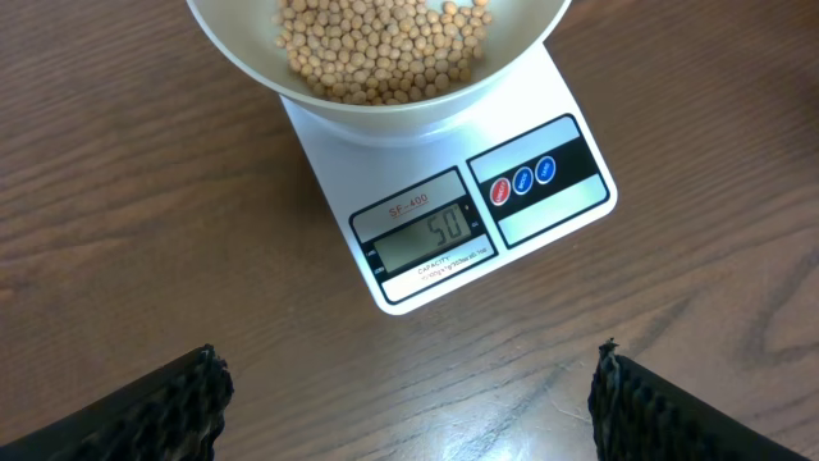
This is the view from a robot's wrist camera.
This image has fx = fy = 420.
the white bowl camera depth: 19 centimetres
